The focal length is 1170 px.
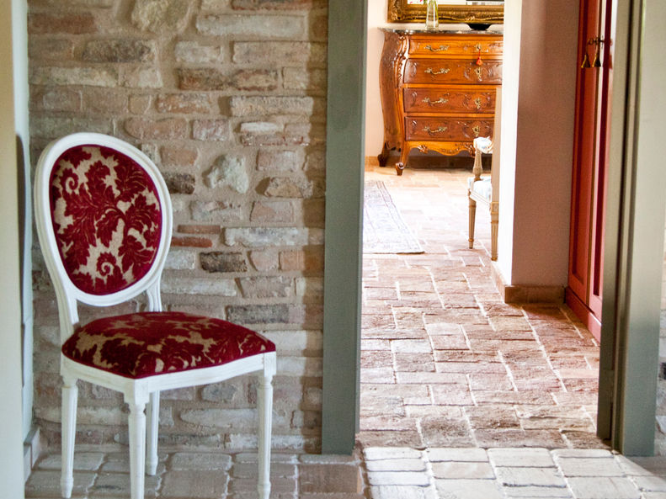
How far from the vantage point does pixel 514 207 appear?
5558 millimetres

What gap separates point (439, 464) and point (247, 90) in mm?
1339

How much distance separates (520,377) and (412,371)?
426mm

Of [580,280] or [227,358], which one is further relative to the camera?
[580,280]

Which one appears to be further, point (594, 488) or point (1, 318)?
point (594, 488)

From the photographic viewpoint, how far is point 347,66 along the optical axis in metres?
3.59

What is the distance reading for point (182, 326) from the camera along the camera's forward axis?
337 centimetres

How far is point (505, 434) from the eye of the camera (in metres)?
4.01

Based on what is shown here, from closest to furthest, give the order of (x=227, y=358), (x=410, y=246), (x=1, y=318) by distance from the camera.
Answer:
(x=1, y=318) → (x=227, y=358) → (x=410, y=246)

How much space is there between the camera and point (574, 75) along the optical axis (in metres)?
5.43

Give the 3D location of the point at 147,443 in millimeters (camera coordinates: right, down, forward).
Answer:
(-584, 612, 3695)

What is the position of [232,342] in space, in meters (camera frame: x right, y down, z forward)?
(-0.28, 0.26, 3.33)

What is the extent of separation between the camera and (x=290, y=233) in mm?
3714

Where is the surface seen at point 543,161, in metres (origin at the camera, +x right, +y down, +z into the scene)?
(0.99, -0.42, 5.51)

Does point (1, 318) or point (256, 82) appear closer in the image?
point (1, 318)

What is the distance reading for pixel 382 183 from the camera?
8994mm

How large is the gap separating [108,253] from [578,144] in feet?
8.76

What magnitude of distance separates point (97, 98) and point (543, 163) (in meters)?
2.54

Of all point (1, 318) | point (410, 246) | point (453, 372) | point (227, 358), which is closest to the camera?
point (1, 318)

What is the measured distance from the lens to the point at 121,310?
3.73 metres

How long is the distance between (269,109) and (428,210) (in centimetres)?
448

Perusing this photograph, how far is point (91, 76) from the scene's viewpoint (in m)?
3.64

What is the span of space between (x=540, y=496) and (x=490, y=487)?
15 centimetres
